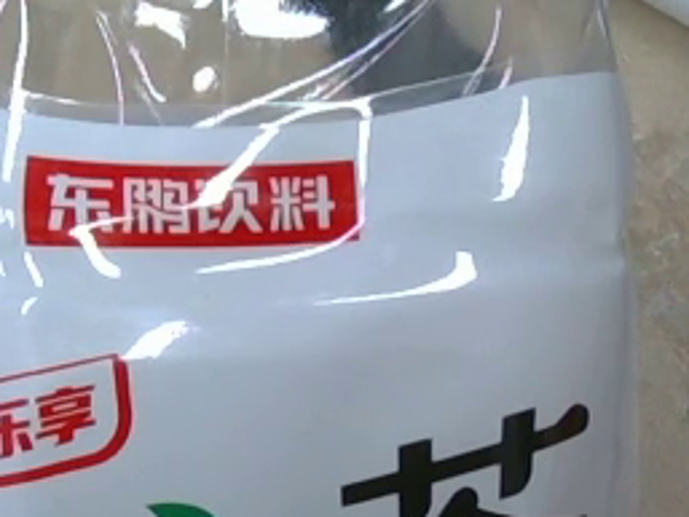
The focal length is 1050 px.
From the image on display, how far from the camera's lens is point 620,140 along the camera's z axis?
0.297 feet

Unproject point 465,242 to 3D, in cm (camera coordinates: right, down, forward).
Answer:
(1.0, -0.1, 8.5)

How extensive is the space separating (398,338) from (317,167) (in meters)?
0.015

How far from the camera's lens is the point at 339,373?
8.5cm

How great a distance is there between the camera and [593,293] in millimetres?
87

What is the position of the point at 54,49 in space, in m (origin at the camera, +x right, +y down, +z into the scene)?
(-0.024, -0.017, 0.091)

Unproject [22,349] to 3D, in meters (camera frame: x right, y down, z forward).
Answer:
(-0.026, 0.007, 0.085)

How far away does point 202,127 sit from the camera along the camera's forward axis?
0.286ft

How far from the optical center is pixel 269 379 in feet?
0.278

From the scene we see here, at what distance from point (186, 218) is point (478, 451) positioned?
3.1 centimetres

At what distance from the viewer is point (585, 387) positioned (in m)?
0.088

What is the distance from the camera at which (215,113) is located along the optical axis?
88mm

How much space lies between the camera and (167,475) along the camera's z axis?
0.086 meters

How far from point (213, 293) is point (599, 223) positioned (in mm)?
32

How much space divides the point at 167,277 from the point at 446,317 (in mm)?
23

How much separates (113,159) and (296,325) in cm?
2.0

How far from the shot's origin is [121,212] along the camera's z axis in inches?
3.36
